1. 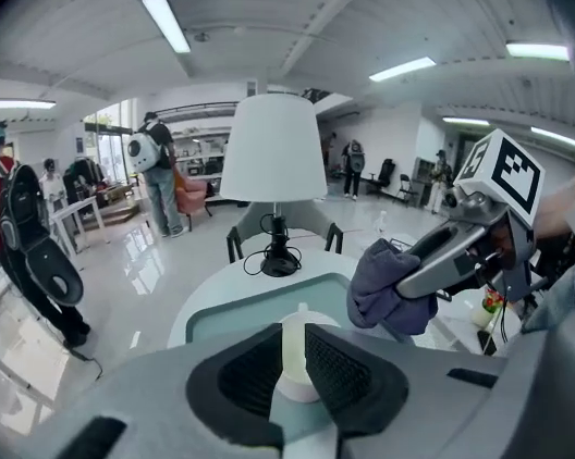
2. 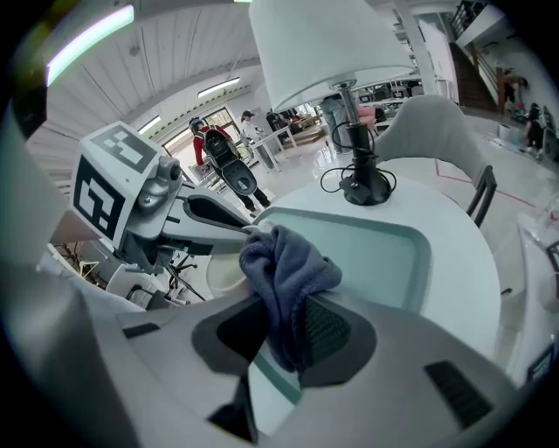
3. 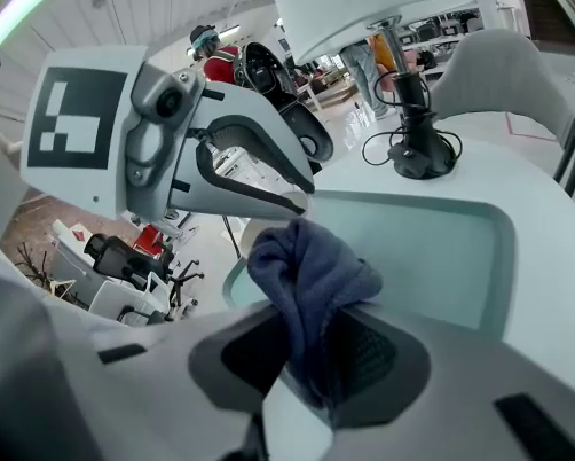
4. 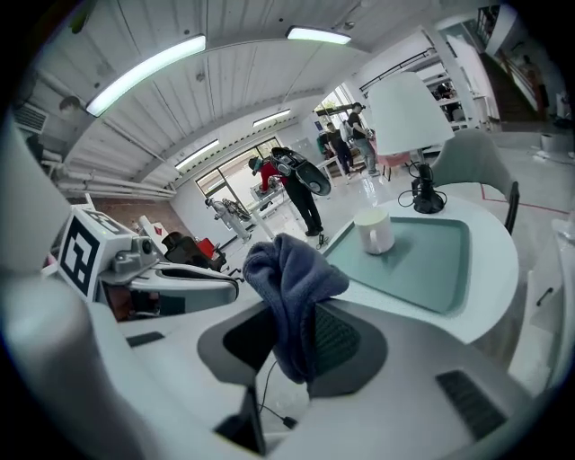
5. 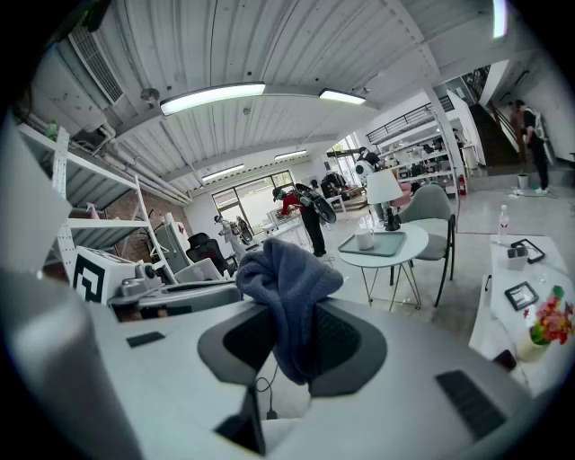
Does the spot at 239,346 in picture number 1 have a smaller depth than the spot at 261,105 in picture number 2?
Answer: yes
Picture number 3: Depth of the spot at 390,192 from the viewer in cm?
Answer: 19.2 cm
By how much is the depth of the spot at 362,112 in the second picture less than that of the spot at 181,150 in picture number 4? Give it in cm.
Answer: 69.9 cm
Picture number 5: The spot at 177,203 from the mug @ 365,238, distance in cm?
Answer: 491.3 cm
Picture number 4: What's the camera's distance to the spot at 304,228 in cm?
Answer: 230.6 cm
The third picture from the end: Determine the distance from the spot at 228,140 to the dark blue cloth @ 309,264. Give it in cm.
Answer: 10.8 cm
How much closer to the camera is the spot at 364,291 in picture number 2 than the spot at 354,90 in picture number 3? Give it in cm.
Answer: 261.3 cm
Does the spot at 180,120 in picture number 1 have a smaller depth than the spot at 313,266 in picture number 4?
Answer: no
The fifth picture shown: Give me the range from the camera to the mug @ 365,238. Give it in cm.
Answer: 62.3 cm
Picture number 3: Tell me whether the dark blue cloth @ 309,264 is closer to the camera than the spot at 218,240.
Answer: yes
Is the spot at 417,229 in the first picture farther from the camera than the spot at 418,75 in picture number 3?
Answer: yes
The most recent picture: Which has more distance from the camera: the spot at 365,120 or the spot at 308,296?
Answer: the spot at 365,120
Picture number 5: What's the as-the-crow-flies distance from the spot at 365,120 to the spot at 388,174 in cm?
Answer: 422.0 cm
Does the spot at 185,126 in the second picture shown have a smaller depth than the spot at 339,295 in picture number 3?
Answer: no
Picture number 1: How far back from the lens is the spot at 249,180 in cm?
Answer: 24.5 cm
